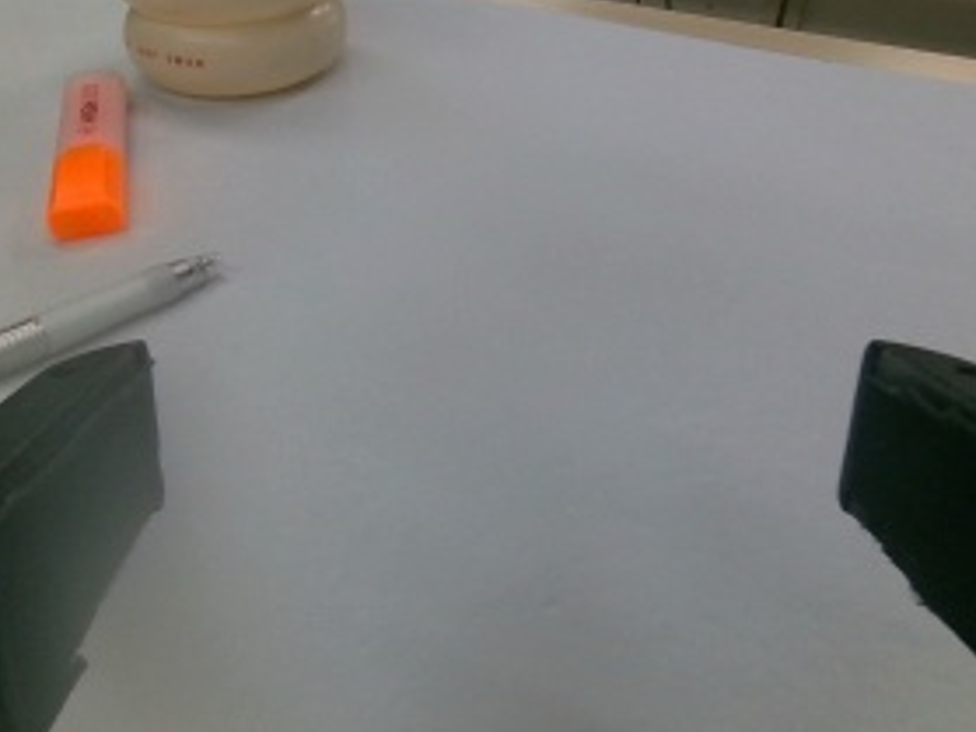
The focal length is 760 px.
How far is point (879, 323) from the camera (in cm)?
21.5
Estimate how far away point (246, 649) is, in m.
0.144
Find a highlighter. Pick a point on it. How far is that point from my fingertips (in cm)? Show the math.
Where the fingertips would meet: pixel (489, 365), depth ≈ 11.2 cm
Highlighter: pixel (89, 187), depth ≈ 25.4 cm
Forward = object depth - fingertip depth = 25.4 - 11.2 = 14.2 cm
Right of the fingertips ≈ -12.3 cm
Down from the fingertips ≈ -5.1 cm
Straight-line distance = √(forward² + right² + down²) = √(14.2² + (-12.3)² + (-5.1)²) = 19.5 cm
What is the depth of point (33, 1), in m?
0.447
